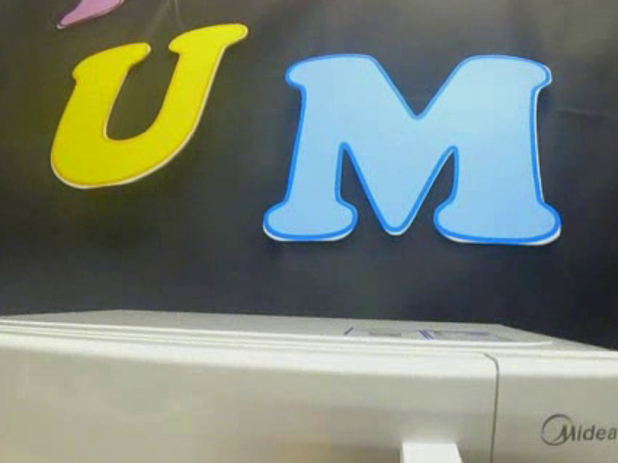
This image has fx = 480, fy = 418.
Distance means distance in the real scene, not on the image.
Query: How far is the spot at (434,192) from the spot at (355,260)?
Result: about 12.5 centimetres
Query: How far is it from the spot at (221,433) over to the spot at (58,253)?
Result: about 56.9 centimetres
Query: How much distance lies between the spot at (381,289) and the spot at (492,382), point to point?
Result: about 37.5 centimetres
